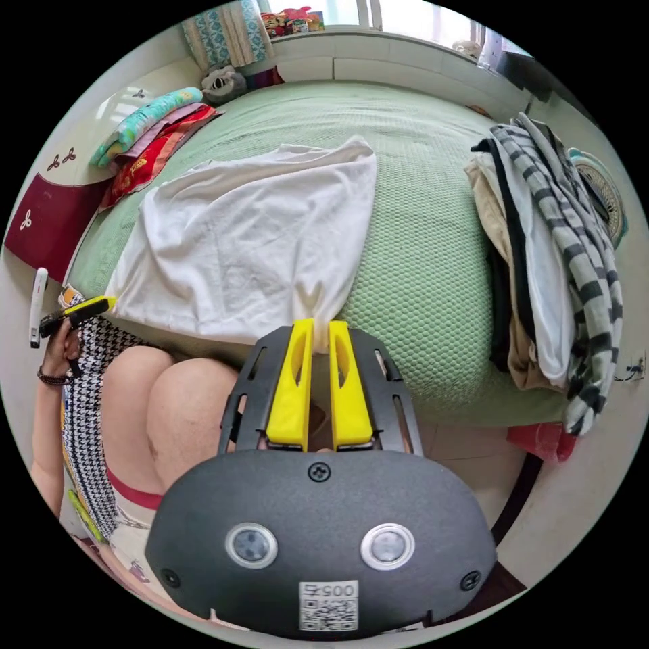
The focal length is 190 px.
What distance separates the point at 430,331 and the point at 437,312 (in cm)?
2.4

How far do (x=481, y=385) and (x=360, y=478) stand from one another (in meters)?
0.228

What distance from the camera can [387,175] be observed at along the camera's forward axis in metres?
0.246

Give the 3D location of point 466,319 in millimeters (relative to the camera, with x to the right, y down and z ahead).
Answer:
(165, -10, 187)

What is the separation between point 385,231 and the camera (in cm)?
22.3

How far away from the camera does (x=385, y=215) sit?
0.229 m

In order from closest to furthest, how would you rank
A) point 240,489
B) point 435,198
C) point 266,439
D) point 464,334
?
point 240,489
point 266,439
point 464,334
point 435,198

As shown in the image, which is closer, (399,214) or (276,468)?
(276,468)

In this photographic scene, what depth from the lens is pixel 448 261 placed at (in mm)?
204

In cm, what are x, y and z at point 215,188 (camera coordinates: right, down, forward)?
(-21.6, -27.0, 27.1)

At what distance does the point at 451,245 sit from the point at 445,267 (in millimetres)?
40

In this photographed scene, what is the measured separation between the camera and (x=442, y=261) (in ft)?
0.674

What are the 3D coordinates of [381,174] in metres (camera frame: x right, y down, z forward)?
(0.091, -0.254, 0.246)

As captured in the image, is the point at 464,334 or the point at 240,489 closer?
the point at 240,489

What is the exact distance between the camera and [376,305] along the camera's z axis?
0.668ft

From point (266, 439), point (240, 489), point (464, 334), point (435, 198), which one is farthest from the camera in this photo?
point (435, 198)

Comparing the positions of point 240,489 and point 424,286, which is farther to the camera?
point 424,286

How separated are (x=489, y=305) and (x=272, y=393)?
26.3cm

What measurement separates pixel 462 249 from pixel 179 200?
0.532 m

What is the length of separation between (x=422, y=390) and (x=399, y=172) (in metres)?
0.343

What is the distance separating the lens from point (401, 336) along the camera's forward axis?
19.6 centimetres

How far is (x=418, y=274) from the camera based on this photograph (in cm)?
20.5

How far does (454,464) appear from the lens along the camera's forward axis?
58.6 cm
